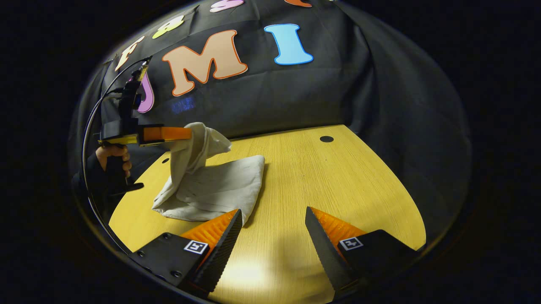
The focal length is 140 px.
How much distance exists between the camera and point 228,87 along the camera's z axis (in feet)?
1.608

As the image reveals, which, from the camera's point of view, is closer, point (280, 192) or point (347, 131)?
point (280, 192)

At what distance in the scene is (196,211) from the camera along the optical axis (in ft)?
0.902

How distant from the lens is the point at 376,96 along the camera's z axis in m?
0.438

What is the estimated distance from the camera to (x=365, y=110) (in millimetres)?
498

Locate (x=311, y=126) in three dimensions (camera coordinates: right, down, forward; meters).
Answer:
(0.188, -0.156, 0.603)

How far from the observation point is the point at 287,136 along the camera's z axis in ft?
1.908

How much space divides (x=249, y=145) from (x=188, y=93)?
0.417m

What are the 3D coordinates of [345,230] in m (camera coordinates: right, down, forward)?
(0.064, 0.073, 0.086)

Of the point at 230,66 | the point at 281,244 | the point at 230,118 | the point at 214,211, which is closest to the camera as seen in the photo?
the point at 281,244

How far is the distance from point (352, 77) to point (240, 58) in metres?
0.490

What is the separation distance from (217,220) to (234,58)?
61.6cm

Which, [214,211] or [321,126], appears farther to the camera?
[321,126]

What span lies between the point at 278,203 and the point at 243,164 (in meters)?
0.177

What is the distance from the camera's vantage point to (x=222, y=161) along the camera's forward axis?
1.639 ft

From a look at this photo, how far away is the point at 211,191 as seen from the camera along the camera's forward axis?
327 mm

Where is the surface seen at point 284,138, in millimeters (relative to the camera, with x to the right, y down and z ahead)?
(55, -82, 568)

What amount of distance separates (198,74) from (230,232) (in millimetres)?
654

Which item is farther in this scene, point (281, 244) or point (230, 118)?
point (230, 118)

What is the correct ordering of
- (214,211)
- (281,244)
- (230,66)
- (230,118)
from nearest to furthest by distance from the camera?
(281,244)
(214,211)
(230,66)
(230,118)

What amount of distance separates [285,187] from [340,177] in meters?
0.145

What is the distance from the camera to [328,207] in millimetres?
248

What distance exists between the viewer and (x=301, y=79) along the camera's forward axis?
1.510ft
